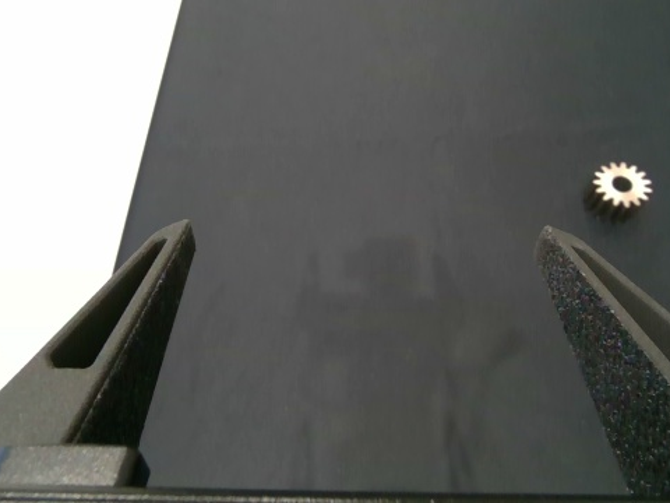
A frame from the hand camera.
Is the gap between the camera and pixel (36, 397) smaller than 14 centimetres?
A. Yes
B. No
A
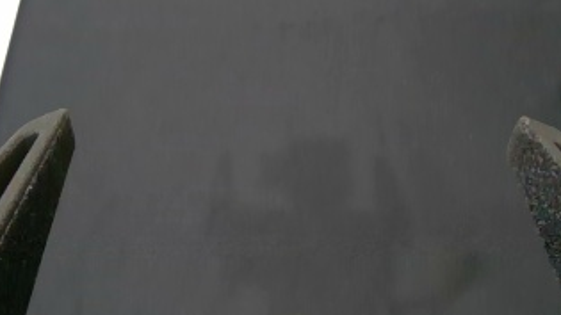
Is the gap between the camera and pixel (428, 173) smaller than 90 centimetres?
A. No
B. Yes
B
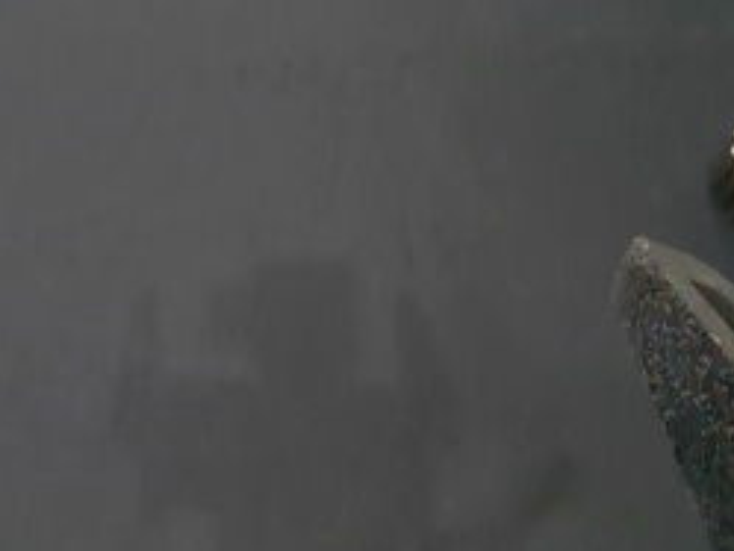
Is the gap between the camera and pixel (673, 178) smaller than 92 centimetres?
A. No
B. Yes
B
